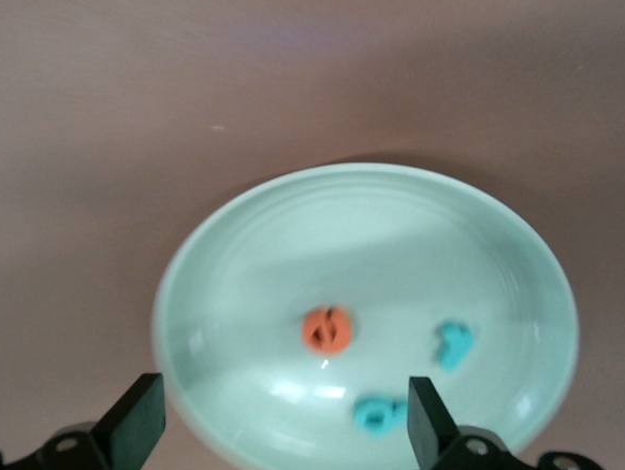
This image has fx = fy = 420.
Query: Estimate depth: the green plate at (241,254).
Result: Approximately 20.2 centimeters.
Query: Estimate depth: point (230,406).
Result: Approximately 23.9 centimeters.
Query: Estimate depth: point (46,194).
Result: Approximately 20.4 centimeters.
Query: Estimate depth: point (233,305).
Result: Approximately 21.5 centimeters.
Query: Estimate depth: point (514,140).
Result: Approximately 17.6 centimeters.
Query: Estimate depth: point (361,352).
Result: Approximately 22.4 centimeters.
